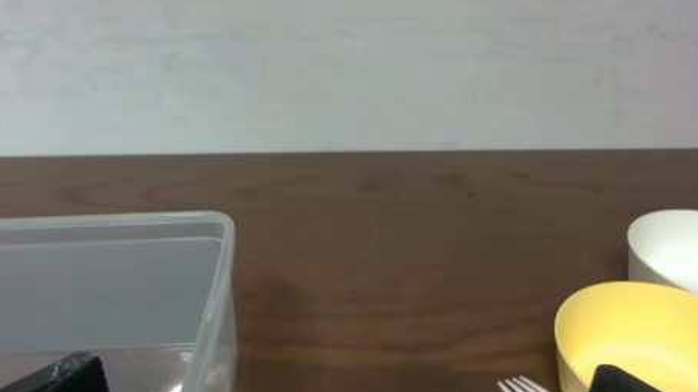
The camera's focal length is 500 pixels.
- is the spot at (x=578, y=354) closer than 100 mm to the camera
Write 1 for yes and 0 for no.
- 0
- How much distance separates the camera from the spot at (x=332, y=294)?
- ~380 mm.
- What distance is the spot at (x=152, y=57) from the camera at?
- ~562 mm.
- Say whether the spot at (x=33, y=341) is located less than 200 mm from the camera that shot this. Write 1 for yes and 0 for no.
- 0
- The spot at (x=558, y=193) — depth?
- ~513 mm.
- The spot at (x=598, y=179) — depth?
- ~540 mm.
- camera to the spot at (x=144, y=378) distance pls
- ~308 mm.
